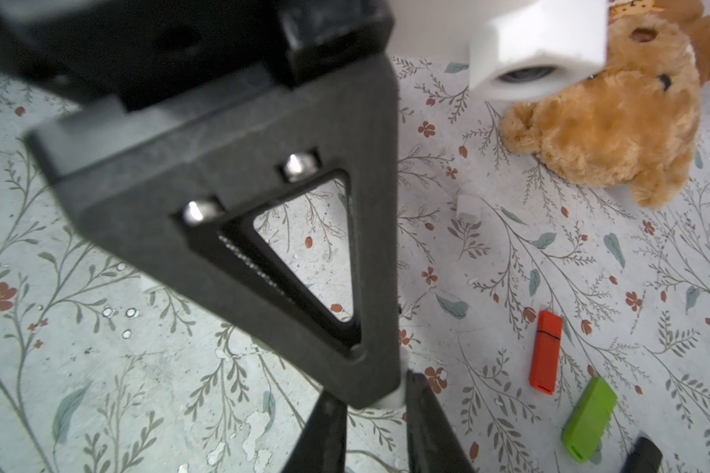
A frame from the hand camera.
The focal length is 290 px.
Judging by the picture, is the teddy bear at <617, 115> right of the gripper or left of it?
right
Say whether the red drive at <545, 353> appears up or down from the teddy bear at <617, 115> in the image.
down
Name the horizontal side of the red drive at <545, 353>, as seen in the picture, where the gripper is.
left
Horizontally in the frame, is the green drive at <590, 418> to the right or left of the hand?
right
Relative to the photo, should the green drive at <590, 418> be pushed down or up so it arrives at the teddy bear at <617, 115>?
up
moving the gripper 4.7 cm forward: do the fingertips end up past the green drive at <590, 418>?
No.
